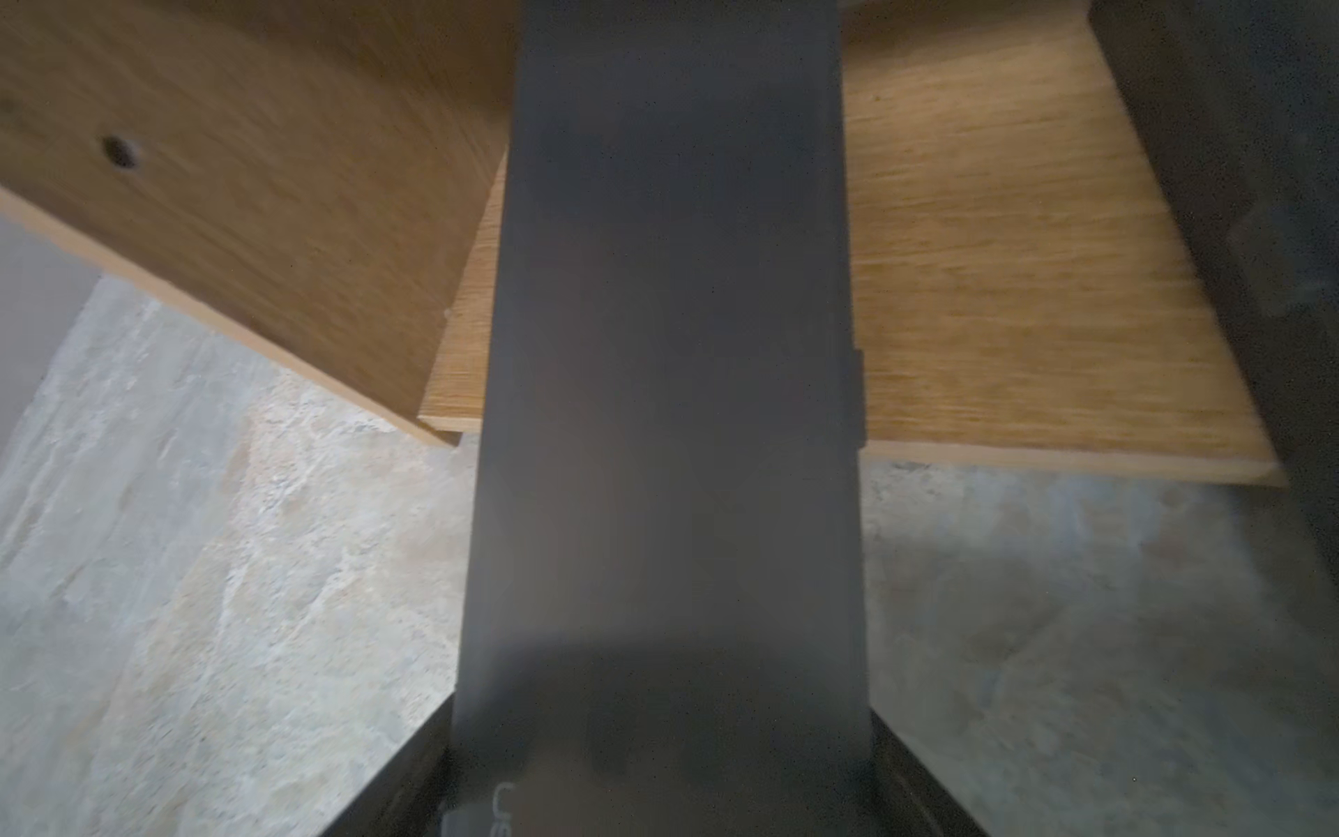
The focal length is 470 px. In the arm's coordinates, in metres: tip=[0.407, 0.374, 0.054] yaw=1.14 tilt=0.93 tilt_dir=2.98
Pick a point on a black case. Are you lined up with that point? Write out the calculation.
Black case: at (667, 363)
Spot straight below the gripper: (720, 695)
Error right in the image ≈ 0.009 m, ignoring height (the point only appears left of the landing spot because of the viewpoint)
Error up in the image ≈ 0.056 m
Image right, in the arm's axes = (cos(yaw), sin(yaw)) = (cos(1.14), sin(1.14)) = (0.418, 0.909)
Image up, in the arm's axes = (-sin(yaw), cos(yaw)) = (-0.909, 0.418)
Move = error right × image right + error up × image up = 0.009 × (0.418, 0.909) + 0.056 × (-0.909, 0.418) = (-0.047, 0.032) m
New position = tip + move = (0.407, 0.374) + (-0.047, 0.032) = (0.360, 0.406) m
Distance to move = √((-0.047)² + 0.032²) = 0.057 m
Lined up (within 0.02 m)? 0.057 ≥ 0.02, so no
